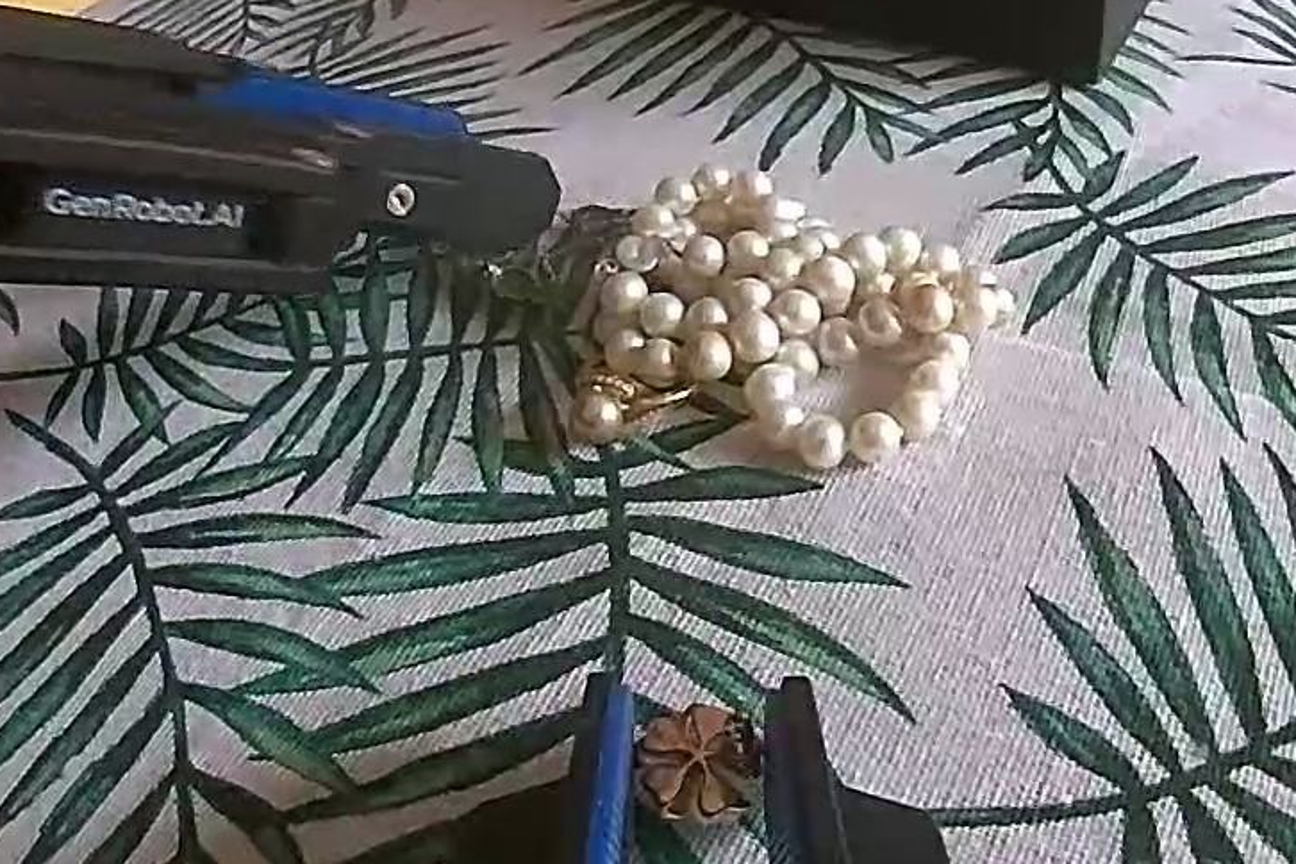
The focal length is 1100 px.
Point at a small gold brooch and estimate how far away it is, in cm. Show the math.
Position in the image: (697, 761)
Edge pixels: (697, 702), (697, 823)
Size in the image = 823 - 702 = 121 px
Physical size ≈ 1.5 cm
Distance = focal length × physical size / size in the image = 1100 × 1.5 / 121 = 13.6 cm
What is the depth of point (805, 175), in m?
0.218
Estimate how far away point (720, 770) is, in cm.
12.6
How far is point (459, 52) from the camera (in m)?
0.278
